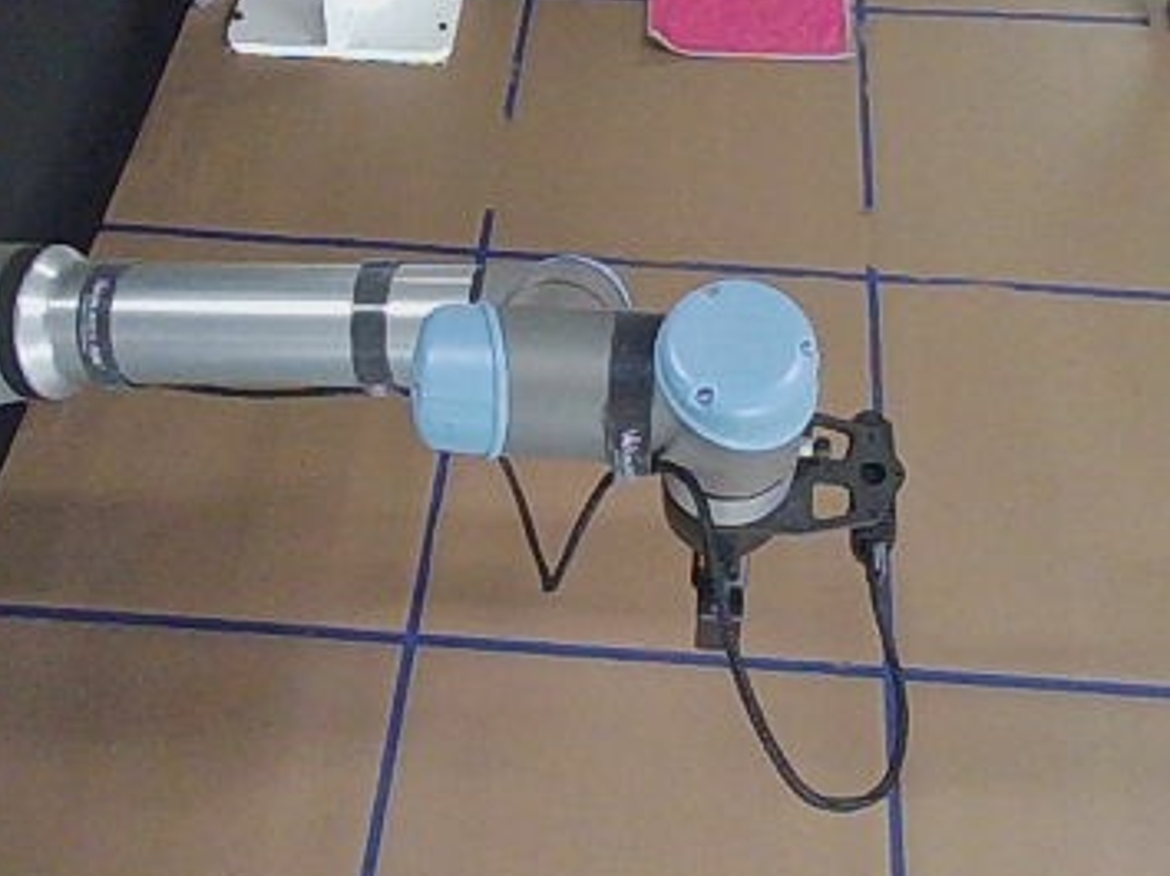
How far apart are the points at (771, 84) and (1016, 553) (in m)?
0.595
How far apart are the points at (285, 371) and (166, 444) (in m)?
0.472
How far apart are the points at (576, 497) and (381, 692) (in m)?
0.232
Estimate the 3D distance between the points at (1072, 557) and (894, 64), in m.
0.609
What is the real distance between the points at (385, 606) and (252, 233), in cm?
44.2
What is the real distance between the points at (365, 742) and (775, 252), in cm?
60.8
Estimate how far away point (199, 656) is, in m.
1.010
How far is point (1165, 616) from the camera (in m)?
1.032
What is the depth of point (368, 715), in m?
0.982
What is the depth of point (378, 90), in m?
1.386
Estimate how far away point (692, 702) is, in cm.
99.2
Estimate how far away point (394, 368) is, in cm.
71.3
